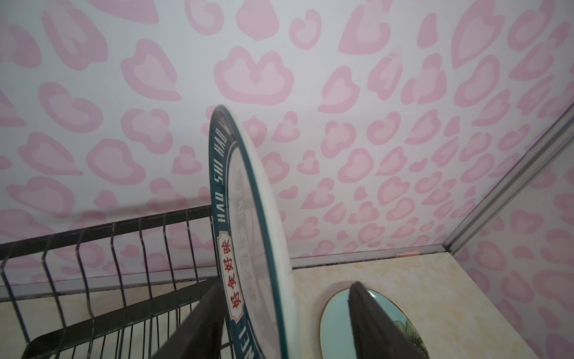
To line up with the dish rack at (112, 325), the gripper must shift left.
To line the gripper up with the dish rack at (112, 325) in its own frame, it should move 11 inches left and 9 inches down.
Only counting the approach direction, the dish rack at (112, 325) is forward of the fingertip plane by 5 inches.
